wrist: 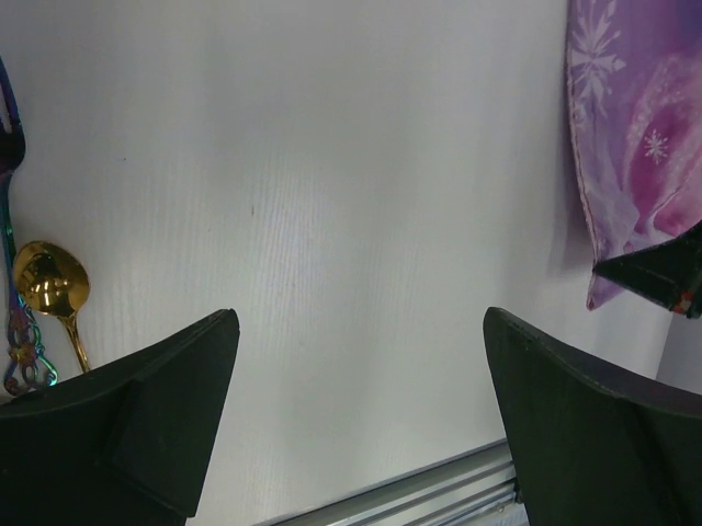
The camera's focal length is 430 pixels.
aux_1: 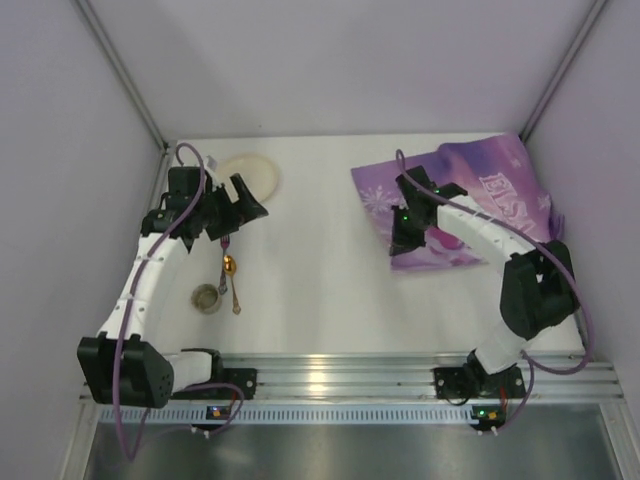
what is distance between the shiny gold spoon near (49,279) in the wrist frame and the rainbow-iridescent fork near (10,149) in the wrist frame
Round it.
7 cm
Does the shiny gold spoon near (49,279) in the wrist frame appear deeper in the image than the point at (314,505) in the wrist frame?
no
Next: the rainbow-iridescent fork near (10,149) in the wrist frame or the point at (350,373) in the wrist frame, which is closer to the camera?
the rainbow-iridescent fork near (10,149) in the wrist frame
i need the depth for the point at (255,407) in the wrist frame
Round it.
34 cm
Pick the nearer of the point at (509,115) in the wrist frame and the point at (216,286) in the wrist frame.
the point at (216,286) in the wrist frame
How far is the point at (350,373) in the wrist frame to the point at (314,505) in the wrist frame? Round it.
14 cm
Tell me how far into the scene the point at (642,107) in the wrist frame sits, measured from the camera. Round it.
50 cm
